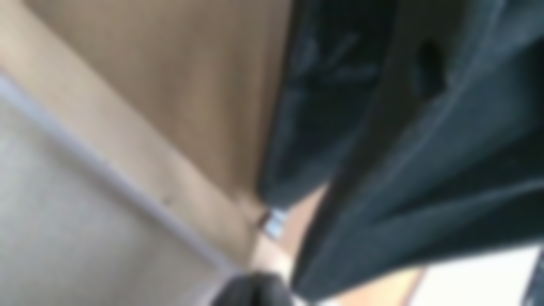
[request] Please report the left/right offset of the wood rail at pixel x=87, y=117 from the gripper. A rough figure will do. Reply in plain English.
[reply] The arm's lateral step to align the jaws with the wood rail at pixel x=87, y=117 is 37 millimeters to the left.
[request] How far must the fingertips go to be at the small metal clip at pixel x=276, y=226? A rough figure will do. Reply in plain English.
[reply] From the end effector fingertips to the small metal clip at pixel x=276, y=226 it is 23 millimeters.
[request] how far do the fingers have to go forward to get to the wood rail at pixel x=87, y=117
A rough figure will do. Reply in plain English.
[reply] Along the gripper's pointing direction, the wood rail at pixel x=87, y=117 lies ahead of the fingertips by 6 millimeters.
